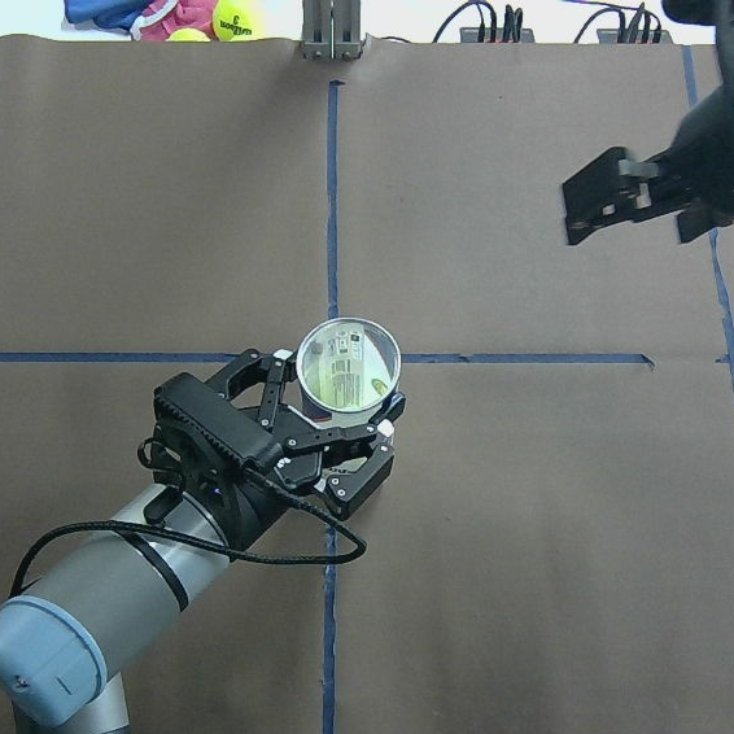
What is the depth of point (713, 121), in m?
0.508
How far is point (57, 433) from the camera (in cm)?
86.5
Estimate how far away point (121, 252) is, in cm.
93.7
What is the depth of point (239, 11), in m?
1.116
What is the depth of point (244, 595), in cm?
81.3
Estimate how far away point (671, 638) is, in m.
0.801
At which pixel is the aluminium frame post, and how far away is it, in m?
(331, 31), 0.992 m
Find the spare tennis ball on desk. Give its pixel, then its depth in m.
(231, 20), 1.123 m
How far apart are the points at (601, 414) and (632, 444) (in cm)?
4.2
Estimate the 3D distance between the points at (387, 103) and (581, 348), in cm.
36.3
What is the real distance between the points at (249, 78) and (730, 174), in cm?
66.7
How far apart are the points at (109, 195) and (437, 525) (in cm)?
50.0
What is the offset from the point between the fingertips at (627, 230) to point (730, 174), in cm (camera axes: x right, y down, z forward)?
1.2, 0.9, -15.4
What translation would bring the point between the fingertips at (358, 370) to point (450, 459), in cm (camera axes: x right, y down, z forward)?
8.8, 6.7, 17.0
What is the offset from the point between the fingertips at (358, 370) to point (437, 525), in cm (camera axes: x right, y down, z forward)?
7.4, 12.8, 14.7
